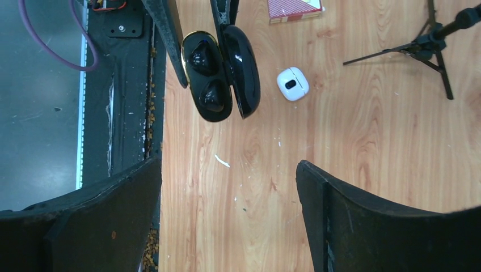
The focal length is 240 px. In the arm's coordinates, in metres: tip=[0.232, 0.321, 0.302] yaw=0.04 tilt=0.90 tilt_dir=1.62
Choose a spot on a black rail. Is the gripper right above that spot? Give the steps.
Black rail: pixel (122, 113)
Where the gripper would land: (238, 147)
Gap right in the image ≈ -0.216 m
Gap up in the image ≈ 0.065 m
Image right, in the arm's axes = (cos(yaw), sin(yaw)) = (cos(0.04), sin(0.04)) = (0.999, 0.040)
Image up, in the arm's axes = (-sin(yaw), cos(yaw)) = (-0.040, 0.999)
Move = gap right · image right + gap up · image up = -0.216 · (0.999, 0.040) + 0.065 · (-0.040, 0.999) = (-0.218, 0.056) m
Goal = tip + move = (0.232, 0.321) + (-0.218, 0.056) = (0.014, 0.377) m
Length of the move = √((-0.218)² + 0.056²) = 0.225 m
Lined up (within 0.02 m)? 0.225 ≥ 0.02, so no
